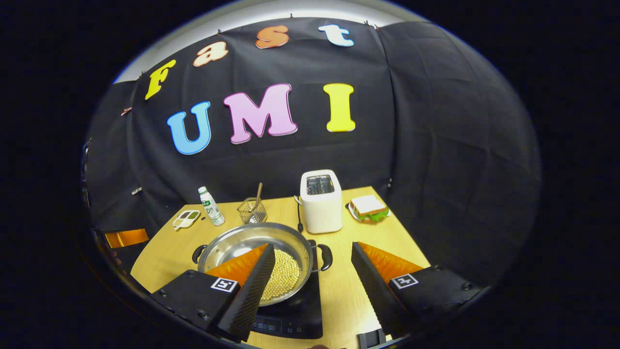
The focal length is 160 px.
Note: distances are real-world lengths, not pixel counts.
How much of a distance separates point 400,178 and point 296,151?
0.688 m

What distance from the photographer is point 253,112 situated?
2.339 feet

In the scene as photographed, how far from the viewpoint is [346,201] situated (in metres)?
0.676

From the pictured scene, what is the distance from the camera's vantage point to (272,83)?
65.6cm

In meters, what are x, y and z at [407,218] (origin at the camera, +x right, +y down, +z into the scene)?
(0.651, 0.311, 0.871)

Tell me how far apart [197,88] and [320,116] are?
77.8cm

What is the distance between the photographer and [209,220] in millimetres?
642

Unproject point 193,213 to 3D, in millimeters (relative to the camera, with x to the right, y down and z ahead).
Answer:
(-675, 226, 677)

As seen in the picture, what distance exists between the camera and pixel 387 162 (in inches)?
36.77

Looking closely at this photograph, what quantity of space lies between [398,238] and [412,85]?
0.888m

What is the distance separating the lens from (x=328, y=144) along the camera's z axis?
0.841 metres

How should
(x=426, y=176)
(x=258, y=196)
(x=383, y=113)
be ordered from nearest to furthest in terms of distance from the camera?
(x=258, y=196)
(x=426, y=176)
(x=383, y=113)

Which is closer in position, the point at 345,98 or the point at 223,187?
the point at 345,98

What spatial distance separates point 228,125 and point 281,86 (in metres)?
0.376

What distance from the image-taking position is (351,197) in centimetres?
69.6

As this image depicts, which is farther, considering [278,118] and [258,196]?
[278,118]

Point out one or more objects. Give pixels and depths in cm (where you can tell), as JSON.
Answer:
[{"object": "induction cooktop", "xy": [295, 310]}, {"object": "wooden table", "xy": [339, 291], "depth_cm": 28.2}]

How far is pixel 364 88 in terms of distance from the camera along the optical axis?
713mm
